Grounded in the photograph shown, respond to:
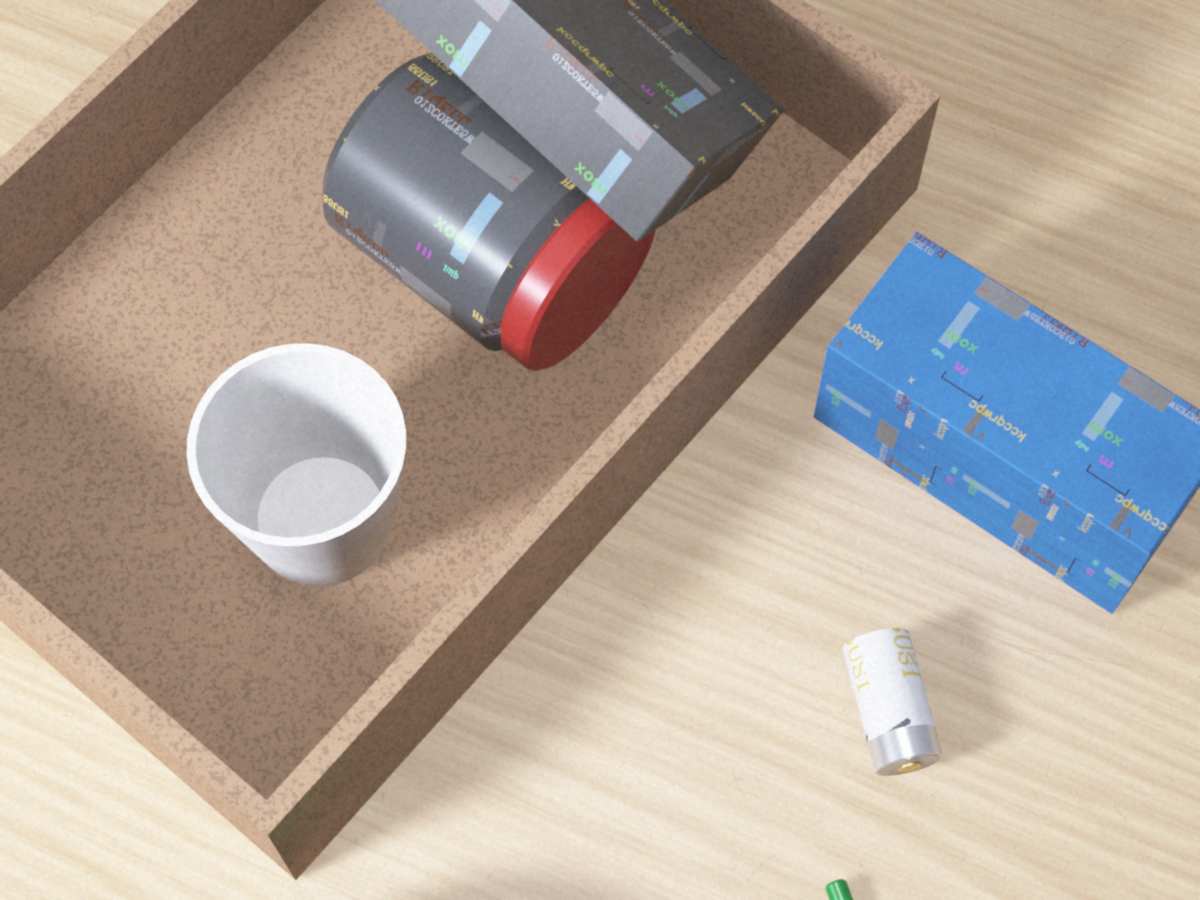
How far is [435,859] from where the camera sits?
33.97 inches

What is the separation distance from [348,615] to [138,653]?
82 millimetres

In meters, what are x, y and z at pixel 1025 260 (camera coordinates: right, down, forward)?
(0.176, -0.078, 0.956)

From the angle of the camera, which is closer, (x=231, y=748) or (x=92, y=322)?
(x=231, y=748)

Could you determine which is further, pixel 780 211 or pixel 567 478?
pixel 780 211

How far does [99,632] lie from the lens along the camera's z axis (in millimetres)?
894

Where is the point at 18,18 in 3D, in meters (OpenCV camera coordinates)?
(-0.252, -0.187, 1.004)

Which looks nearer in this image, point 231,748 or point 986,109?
point 231,748

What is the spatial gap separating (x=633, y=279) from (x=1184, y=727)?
27.7 cm

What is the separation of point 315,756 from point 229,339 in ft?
0.697

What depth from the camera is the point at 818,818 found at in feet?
2.846

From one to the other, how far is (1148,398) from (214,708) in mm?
370

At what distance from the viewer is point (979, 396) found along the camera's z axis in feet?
2.813

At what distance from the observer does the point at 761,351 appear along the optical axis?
3.041 feet

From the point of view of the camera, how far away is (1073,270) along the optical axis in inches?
37.55

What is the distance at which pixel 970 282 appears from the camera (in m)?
0.875

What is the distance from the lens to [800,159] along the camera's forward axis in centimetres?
97.1
